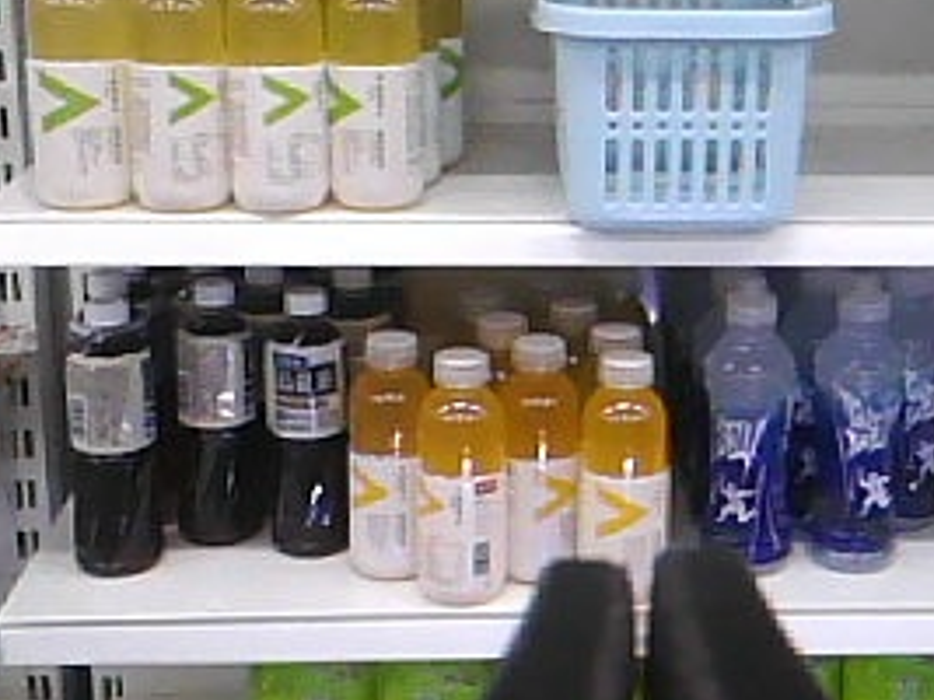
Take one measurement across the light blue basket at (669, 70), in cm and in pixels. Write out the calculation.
Actual size ≈ 13.8 cm
Edge pixels: (557, 70), (806, 70)
Apparent size = 806 − 557 = 249 px
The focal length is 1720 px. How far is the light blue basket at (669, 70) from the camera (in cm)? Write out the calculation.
Distance = focal length × actual size / apparent size = 1720 × 13.8 / 249 = 95.3 cm
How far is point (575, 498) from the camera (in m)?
1.071
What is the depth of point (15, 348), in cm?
122.4
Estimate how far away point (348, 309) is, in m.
1.169
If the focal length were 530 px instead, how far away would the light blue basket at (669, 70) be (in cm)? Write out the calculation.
Distance = focal length × actual size / apparent size = 530 × 13.8 / 249 = 29.4 cm
